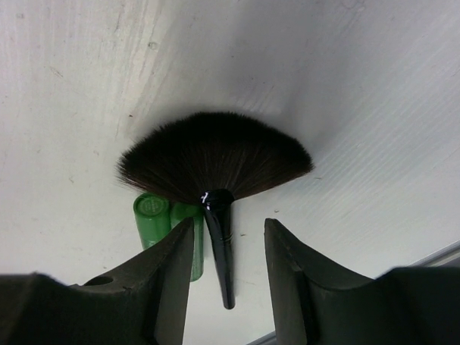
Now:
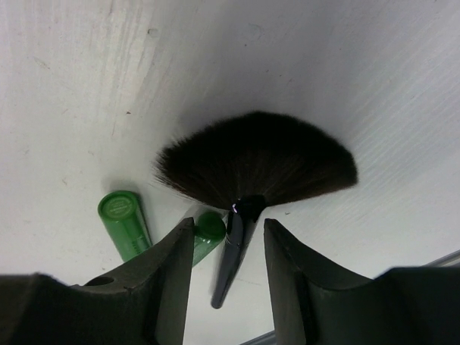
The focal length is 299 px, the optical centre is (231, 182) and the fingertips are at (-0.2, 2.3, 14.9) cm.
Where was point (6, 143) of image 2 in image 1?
[20, 144]
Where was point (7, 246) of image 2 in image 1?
[13, 244]
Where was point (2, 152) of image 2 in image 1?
[16, 152]
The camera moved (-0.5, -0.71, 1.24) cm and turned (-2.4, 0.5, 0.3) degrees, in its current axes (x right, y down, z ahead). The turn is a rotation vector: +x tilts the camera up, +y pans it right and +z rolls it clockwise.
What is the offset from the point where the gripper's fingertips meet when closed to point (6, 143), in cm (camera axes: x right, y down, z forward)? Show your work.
Match in image 1: (20, 144)
Lens distortion: small
With the camera's turn undone = (20, 144) rotated by (2.4, -0.5, -0.3) degrees = (15, 132)
Disparity in y = 132 - 143 = -11 px
Pixels from centre = 132 - 182 = -50 px
Depth = (focal length · move down - pixels from centre · move ahead) / disparity = (299 · (-0.71) - (-50) · 1.24) / (-11) = (-212.29 - (-62)) / (-11) = -150.29 / (-11) = 13.7 cm
Right of the camera ≈ -10.5 cm
Down from the camera ≈ -1.8 cm
Offset = (right, down, depth) - fingertips = (-10.5, -1.8, 13.7) - (-0.2, 2.3, 14.9) = (-10.3, -4.1, -1.2) cm
Between the fingers? no
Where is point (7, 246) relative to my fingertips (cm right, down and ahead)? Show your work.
Match in image 1: (13, 244)
Lens distortion: small
With the camera's turn undone = (13, 244) rotated by (2.4, -0.5, -0.3) degrees = (11, 233)
Disparity in y = 233 - 246 = -13 px
Pixels from centre = 233 - 182 = 51 px
Depth = (focal length · move down - pixels from centre · move ahead) / disparity = (299 · (-0.71) - 51 · 1.24) / (-13) = (-212.29 - 63.24) / (-13) = -275.53 / (-13) = 21.2 cm
Right of the camera ≈ -16.2 cm
Down from the camera ≈ 4.6 cm
Offset = (right, down, depth) - fingertips = (-16.2, 4.6, 21.2) - (-0.2, 2.3, 14.9) = (-16.0, 2.3, 6.3) cm
Between the fingers? no
